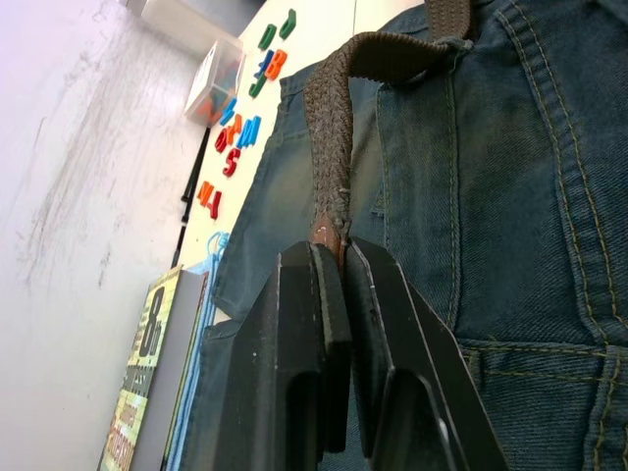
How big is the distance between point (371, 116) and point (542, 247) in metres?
0.18

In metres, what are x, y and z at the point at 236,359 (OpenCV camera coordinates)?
(-0.012, 0.021, 0.064)

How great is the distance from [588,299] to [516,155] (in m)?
0.07

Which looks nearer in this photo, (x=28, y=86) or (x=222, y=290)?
(x=222, y=290)

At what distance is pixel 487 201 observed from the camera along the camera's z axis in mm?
178

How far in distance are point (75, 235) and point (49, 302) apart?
10.0 cm

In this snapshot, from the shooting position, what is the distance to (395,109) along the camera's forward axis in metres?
0.26

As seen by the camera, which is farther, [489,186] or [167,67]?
[167,67]

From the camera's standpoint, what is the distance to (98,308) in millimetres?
535

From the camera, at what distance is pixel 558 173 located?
0.15 m

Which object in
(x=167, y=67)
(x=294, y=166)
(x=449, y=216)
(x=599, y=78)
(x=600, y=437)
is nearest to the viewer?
(x=600, y=437)

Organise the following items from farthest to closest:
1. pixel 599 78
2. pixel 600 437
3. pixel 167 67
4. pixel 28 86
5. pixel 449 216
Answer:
pixel 167 67 → pixel 28 86 → pixel 449 216 → pixel 599 78 → pixel 600 437

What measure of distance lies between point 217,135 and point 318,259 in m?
0.64

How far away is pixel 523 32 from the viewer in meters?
0.19

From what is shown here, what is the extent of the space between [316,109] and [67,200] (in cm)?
55.3

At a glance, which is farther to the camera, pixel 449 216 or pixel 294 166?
pixel 294 166

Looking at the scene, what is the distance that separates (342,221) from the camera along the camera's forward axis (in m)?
0.10

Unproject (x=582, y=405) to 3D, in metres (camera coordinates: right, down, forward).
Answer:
(0.090, 0.057, 0.124)

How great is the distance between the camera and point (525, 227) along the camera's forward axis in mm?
158

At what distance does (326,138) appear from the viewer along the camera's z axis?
0.388 feet

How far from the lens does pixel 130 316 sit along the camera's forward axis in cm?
55.5

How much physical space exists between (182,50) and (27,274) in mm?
489

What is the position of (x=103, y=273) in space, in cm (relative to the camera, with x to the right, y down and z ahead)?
(-30.1, 5.9, 55.3)
